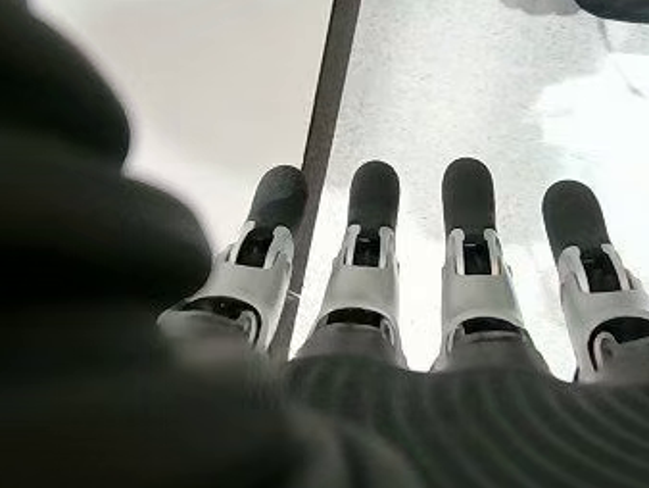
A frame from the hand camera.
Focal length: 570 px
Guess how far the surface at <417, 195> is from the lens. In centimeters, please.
approximately 56.5 centimetres
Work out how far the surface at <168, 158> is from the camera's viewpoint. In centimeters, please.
approximately 36.5 centimetres
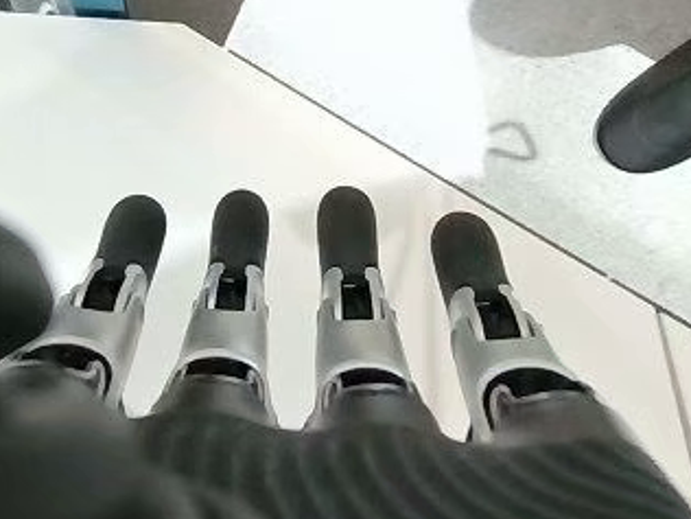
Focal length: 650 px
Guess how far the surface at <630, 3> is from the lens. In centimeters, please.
approximately 46.7 centimetres
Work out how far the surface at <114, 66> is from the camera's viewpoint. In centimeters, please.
approximately 34.8 centimetres
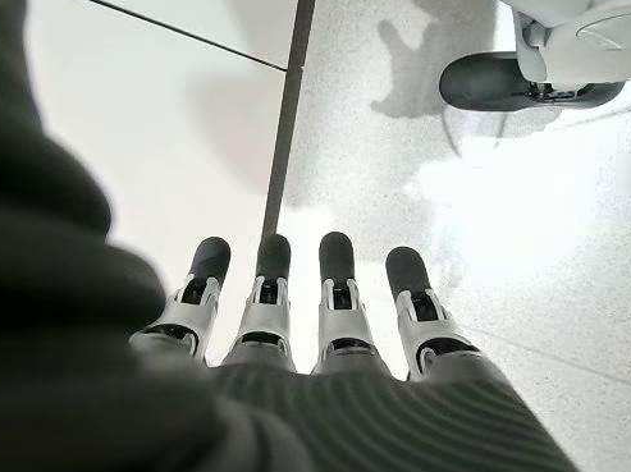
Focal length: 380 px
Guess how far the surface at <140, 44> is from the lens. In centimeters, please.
approximately 27.7 centimetres
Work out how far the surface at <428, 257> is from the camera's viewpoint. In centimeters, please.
approximately 54.2 centimetres
